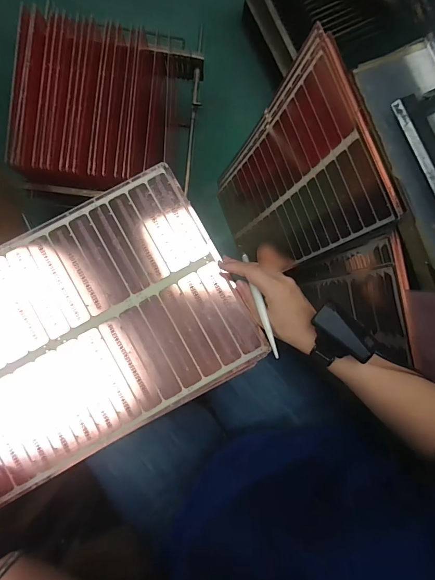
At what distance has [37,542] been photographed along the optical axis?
47.6 cm

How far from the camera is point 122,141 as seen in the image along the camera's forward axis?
2.169ft

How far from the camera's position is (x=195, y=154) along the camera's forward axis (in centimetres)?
102.5

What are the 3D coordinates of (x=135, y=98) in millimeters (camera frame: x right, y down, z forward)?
(-174, -403, 667)

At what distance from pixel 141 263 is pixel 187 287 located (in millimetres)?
73

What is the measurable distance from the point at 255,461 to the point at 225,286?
22.6cm

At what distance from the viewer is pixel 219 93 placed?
1.019m

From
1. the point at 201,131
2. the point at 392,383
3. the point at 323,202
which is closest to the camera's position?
the point at 392,383

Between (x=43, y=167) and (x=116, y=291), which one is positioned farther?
(x=43, y=167)

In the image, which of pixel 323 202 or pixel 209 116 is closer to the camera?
pixel 323 202

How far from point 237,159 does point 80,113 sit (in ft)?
1.255

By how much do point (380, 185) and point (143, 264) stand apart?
0.388 meters

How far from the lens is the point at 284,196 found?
0.722 metres

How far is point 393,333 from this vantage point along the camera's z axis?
0.593m

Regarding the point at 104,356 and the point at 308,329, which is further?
the point at 104,356

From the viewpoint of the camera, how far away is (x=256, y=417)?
1.503 ft

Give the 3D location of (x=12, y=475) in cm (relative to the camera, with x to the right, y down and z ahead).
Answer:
(-27.1, 24.5, 41.9)

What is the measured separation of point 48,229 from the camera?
0.446 metres

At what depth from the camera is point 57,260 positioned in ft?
1.469

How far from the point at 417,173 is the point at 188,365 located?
0.434 metres

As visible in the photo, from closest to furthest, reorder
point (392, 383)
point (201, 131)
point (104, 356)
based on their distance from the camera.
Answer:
point (392, 383)
point (104, 356)
point (201, 131)

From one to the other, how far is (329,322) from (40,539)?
54.0 cm

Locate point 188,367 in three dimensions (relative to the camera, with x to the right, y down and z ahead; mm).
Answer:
(-41, 109, 446)
